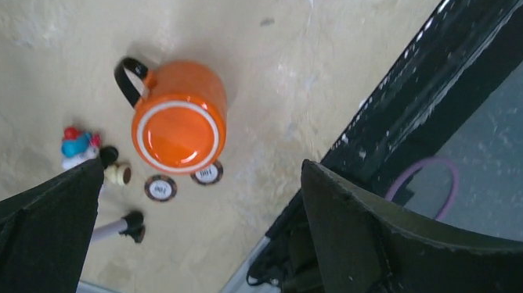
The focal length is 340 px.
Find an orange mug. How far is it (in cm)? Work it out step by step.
Position in the image: (178, 123)
Edge pixels: (135, 115), (225, 118)
Apparent span = sqrt((225 - 135)^2 + (118 - 115)^2) = 90 px
Actual span: about 7.5 cm
Depth = focal length * actual span / apparent span = 340 * 7.5 / 90 = 28.3 cm
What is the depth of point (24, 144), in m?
0.385
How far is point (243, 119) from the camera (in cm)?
37.6
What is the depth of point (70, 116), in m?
0.371
